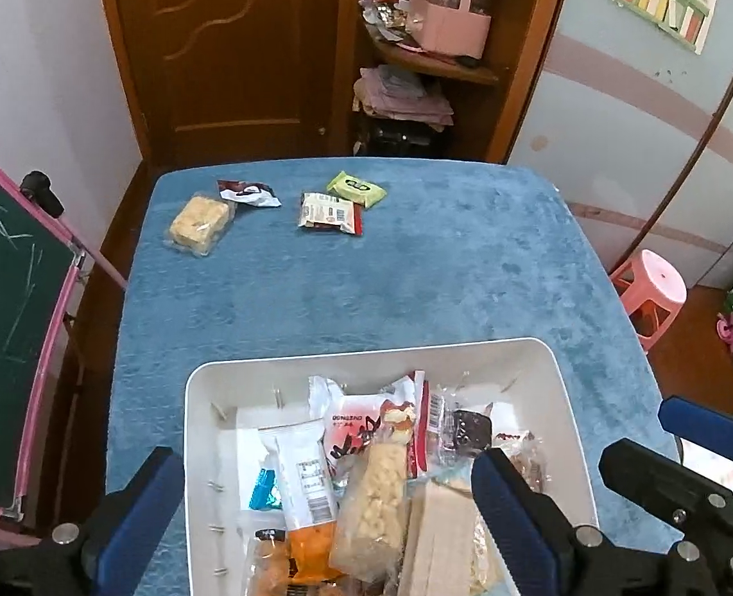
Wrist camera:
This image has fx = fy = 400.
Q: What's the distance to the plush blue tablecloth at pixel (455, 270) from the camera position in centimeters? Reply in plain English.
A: The plush blue tablecloth at pixel (455, 270) appears at a camera distance of 49.0 centimeters.
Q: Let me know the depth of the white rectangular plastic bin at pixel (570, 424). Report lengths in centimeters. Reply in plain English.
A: Looking through the camera, the white rectangular plastic bin at pixel (570, 424) is about 29.8 centimeters away.
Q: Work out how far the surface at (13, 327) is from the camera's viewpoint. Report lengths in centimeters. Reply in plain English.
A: From the lens, the surface at (13, 327) is about 42.6 centimeters away.
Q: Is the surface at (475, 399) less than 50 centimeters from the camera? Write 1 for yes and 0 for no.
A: 1
